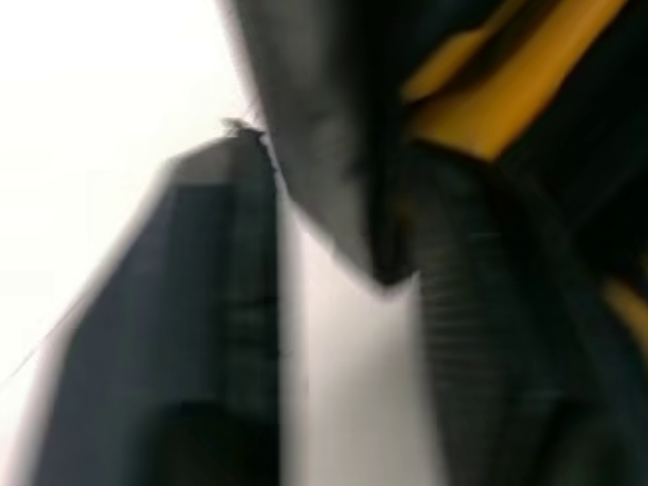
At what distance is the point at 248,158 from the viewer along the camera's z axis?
3.33 inches

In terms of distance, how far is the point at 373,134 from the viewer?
7.8cm

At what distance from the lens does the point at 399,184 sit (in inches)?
3.31

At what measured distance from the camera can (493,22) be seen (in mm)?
82

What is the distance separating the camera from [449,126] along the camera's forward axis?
84 mm
